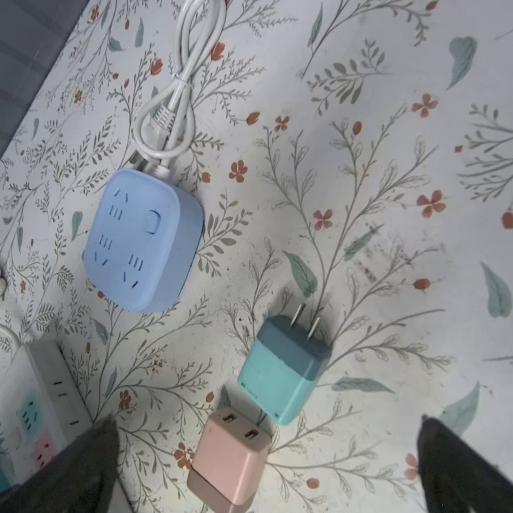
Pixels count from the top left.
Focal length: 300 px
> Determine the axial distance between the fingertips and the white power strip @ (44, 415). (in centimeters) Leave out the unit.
12.2
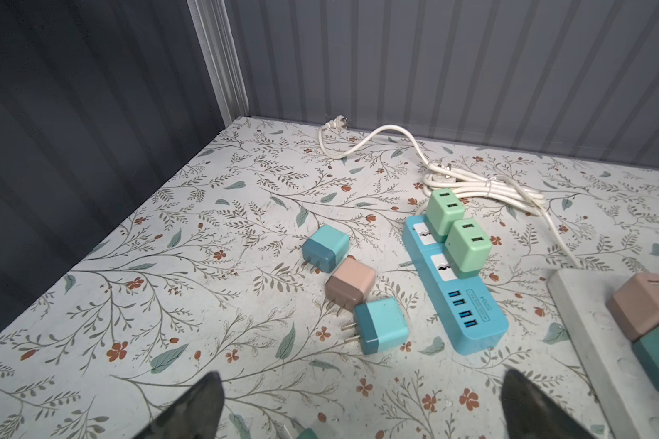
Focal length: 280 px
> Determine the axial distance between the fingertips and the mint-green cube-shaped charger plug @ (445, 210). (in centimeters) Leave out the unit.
21.5
